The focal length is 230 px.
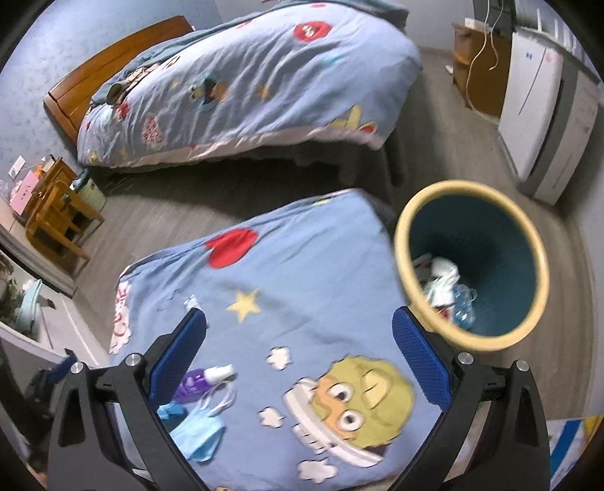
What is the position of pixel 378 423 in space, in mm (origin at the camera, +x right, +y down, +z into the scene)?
(89, 197, 194)

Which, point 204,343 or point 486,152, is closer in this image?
point 204,343

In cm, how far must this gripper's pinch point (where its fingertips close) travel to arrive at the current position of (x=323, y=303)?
16.5

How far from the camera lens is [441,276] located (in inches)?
14.77

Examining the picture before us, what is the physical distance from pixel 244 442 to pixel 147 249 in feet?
2.653

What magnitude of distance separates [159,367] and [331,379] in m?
0.225

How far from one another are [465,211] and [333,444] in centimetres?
39.9

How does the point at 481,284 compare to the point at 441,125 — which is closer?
the point at 481,284

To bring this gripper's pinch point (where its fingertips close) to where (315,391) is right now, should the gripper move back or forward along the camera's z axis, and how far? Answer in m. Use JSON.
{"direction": "forward", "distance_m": 0.105}

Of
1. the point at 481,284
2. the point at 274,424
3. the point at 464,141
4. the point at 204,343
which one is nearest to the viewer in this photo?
the point at 274,424

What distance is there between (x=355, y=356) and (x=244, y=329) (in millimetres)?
149

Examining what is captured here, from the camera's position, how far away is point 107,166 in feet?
3.234

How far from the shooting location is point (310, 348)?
264 mm

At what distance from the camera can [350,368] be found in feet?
0.784

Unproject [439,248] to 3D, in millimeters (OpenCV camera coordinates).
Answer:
(287, 2, 411)

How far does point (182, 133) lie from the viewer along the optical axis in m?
0.596

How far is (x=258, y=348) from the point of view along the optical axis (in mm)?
278

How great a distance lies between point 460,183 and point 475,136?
2.596 ft

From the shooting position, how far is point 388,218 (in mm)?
483

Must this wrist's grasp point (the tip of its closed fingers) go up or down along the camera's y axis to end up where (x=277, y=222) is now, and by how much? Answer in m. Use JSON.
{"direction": "up", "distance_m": 0.077}

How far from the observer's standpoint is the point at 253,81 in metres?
0.409

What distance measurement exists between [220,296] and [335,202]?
23.0 cm

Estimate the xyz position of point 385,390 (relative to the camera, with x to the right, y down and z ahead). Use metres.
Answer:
(0.097, 0.161, 0.213)

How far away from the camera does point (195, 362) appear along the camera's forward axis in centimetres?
28.1

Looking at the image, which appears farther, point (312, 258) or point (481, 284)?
point (481, 284)

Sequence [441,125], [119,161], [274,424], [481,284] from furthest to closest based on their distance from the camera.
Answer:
[119,161]
[441,125]
[481,284]
[274,424]

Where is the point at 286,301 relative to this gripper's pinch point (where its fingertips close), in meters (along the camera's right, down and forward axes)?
(-0.017, 0.034, 0.171)
